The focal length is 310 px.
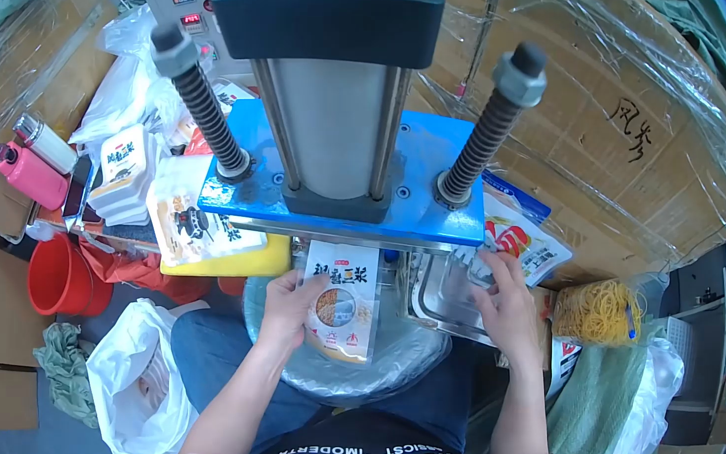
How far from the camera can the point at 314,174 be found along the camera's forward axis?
0.185 m

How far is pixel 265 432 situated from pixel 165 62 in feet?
1.657

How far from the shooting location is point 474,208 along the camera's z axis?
23.6cm

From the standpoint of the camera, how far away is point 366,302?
37.3cm

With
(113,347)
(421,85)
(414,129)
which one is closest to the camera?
(414,129)

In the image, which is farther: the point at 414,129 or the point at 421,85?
the point at 421,85

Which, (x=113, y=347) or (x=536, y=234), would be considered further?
(x=113, y=347)

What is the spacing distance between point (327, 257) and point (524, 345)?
0.269 meters

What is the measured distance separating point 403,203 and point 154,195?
1.144ft

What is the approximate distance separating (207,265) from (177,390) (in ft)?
1.267

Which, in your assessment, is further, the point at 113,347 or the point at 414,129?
the point at 113,347

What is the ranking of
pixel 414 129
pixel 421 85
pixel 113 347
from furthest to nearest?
pixel 113 347 → pixel 421 85 → pixel 414 129

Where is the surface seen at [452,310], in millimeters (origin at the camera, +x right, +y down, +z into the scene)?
(137, 124, 434)

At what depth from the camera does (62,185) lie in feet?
1.473

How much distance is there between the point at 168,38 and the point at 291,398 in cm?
52.6

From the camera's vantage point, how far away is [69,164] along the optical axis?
1.520 ft

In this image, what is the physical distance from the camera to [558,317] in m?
0.357

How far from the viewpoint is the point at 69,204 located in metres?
0.444

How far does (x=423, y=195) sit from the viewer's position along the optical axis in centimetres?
23.7

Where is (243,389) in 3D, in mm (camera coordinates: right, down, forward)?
(-130, 188, 295)

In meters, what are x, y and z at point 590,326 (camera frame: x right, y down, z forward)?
(0.299, 0.123, 0.295)

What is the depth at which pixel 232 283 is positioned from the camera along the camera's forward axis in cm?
67.0

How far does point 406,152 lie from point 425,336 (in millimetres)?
376
